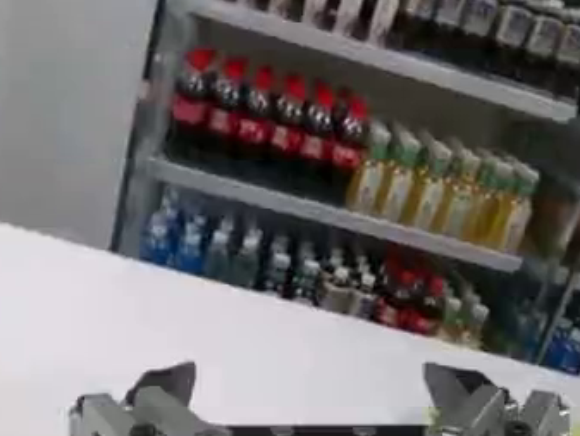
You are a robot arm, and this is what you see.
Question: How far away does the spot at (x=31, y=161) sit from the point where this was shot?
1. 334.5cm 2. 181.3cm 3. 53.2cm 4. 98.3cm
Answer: 2. 181.3cm

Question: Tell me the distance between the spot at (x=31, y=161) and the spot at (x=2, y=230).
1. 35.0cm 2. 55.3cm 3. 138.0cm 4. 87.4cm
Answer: 3. 138.0cm

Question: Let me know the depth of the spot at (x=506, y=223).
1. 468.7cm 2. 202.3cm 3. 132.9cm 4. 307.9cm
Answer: 3. 132.9cm

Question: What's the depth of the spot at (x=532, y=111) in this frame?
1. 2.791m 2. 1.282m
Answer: 2. 1.282m

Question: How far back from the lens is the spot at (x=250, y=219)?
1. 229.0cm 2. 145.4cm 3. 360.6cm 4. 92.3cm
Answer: 2. 145.4cm

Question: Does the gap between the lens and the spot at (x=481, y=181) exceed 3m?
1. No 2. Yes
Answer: 1. No

